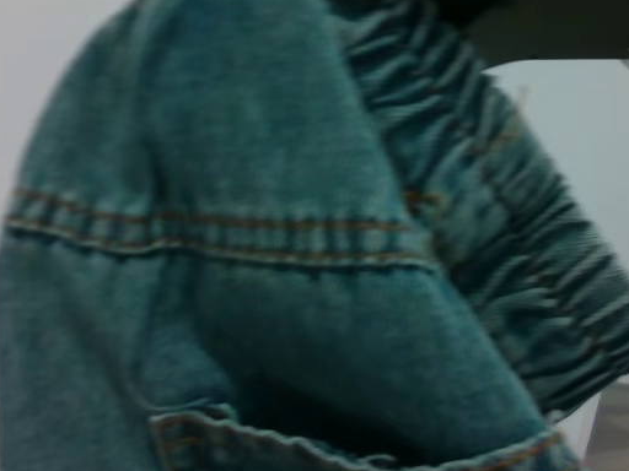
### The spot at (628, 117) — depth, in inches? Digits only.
30.1

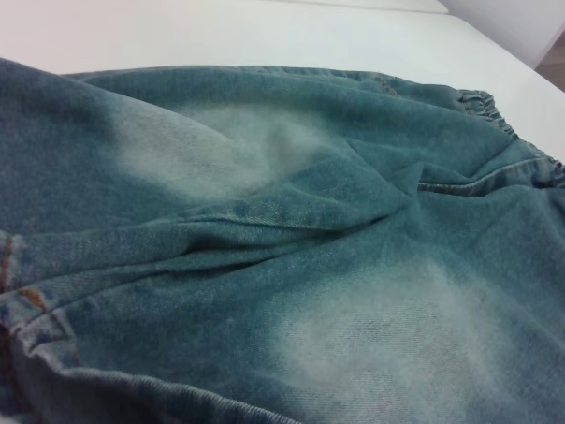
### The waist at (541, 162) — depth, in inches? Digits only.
18.3

